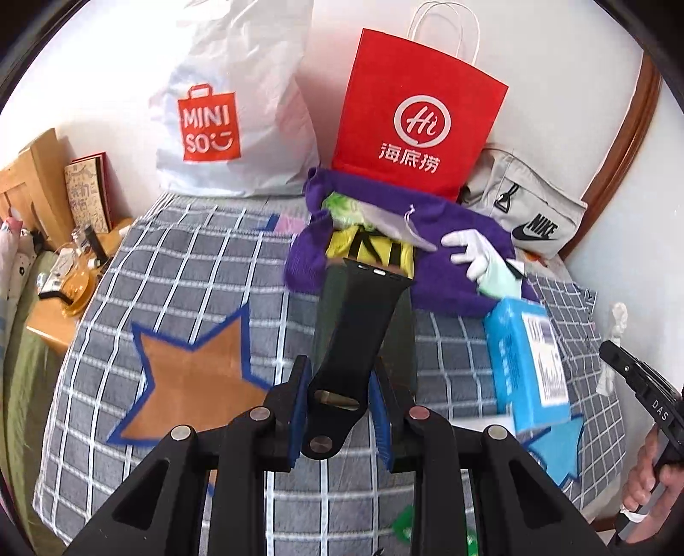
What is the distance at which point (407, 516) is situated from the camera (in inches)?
6.39

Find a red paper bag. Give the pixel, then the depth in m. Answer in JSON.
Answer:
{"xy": [414, 114], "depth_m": 0.294}

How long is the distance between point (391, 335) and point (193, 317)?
18.8cm

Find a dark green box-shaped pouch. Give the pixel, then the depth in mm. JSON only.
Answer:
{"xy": [400, 342], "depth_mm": 196}

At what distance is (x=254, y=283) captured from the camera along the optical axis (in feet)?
0.890

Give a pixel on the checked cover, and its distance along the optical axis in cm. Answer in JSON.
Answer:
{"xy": [170, 264], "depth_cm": 26.1}

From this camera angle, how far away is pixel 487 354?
0.282m

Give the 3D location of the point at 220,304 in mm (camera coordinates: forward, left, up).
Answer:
(249, 120, -7)

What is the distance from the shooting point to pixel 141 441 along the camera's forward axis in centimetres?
15.2

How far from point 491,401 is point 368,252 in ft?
0.744

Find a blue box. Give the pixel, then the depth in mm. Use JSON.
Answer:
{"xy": [530, 359], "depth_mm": 219}

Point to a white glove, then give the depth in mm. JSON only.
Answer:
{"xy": [470, 252], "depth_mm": 345}

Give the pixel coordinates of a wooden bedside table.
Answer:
[55, 304]

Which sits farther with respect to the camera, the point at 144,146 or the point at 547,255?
the point at 547,255

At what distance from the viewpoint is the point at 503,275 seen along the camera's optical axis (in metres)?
0.315

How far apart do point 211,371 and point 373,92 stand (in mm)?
383

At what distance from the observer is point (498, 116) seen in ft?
1.183

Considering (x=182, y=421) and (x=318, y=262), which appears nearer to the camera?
(x=182, y=421)

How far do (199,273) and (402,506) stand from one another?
30.9cm

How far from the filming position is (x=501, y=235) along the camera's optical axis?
1.283 feet

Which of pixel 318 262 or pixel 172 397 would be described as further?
pixel 318 262

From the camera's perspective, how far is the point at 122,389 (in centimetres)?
16.9

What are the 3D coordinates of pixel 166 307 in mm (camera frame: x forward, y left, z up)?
(230, 178, -10)
